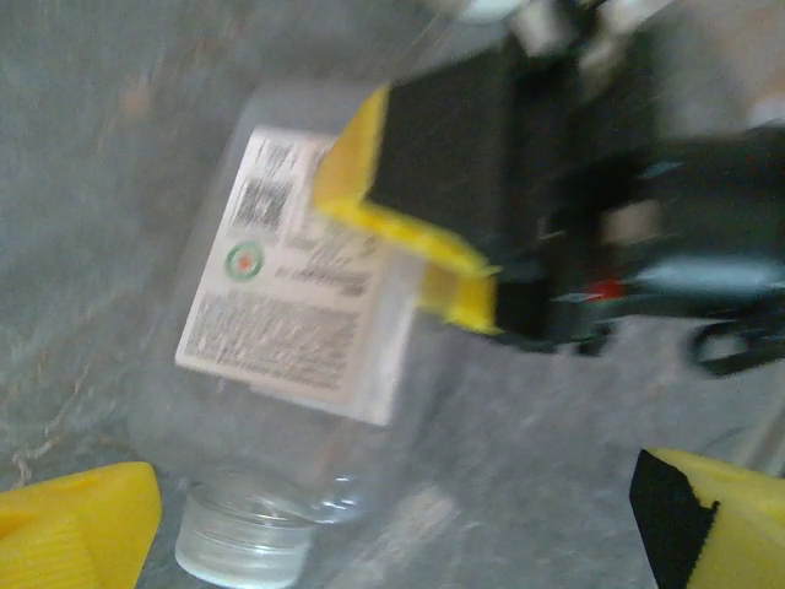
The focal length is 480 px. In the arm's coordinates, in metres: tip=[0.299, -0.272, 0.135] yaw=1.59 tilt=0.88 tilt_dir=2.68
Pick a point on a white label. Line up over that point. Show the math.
White label: pixel (287, 293)
Going straight down, the gripper lands at: (251, 459)
Gap right in the picture: about -0.007 m, after correcting for the viewing angle (in raw pixels, the point is right of the landing spot)
Gap up in the picture: about 0.050 m
Picture right, in the arm's axes = (cos(yaw), sin(yaw)) = (cos(1.59), sin(1.59)) = (-0.019, 1.000)
Picture up, in the arm's axes = (-sin(yaw), cos(yaw)) = (-1.000, -0.019)
Move = gap right * picture right + gap up * picture up = -0.007 * (-0.019, 1.000) + 0.050 * (-1.000, -0.019) = (-0.050, -0.008) m
New position = tip + move = (0.299, -0.272) + (-0.050, -0.008) = (0.249, -0.280) m
Length of the move = sqrt((-0.050)^2 + (-0.008)^2) = 0.051 m
Lined up before moving (within 0.02 m)? 0.051 >= 0.02, so no
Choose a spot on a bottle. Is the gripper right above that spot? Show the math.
Bottle: pixel (287, 383)
Going straight down, the gripper lands at: (251, 459)
Gap right in the picture: about -0.006 m, after correcting for the viewing angle (in raw pixels, the point is right of the landing spot)
Gap up in the picture: about 0.023 m
Picture right, in the arm's axes = (cos(yaw), sin(yaw)) = (cos(1.59), sin(1.59)) = (-0.019, 1.000)
Picture up, in the arm's axes = (-sin(yaw), cos(yaw)) = (-1.000, -0.019)
Move = gap right * picture right + gap up * picture up = -0.006 * (-0.019, 1.000) + 0.023 * (-1.000, -0.019) = (-0.023, -0.006) m
New position = tip + move = (0.299, -0.272) + (-0.023, -0.006) = (0.276, -0.278) m
Length of the move = sqrt((-0.023)^2 + (-0.006)^2) = 0.024 m
Lined up (within 0.02 m)? 0.024 >= 0.02, so no
